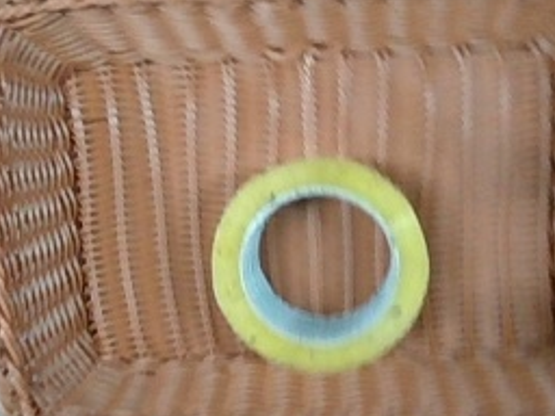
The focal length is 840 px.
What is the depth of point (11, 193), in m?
0.45
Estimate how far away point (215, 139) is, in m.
0.48
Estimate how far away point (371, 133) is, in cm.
47.5
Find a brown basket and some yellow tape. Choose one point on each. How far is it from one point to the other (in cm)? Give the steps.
Brown basket: at (491, 81), depth ≈ 46.7 cm
Yellow tape: at (304, 341), depth ≈ 44.2 cm
Difference across the image ≈ 17.5 cm
Depth difference = 46.7 - 44.2 = 2.5 cm
Distance = √(difference across the image² + depth difference²) = √(17.5² + 2.5²) = 17.7 cm
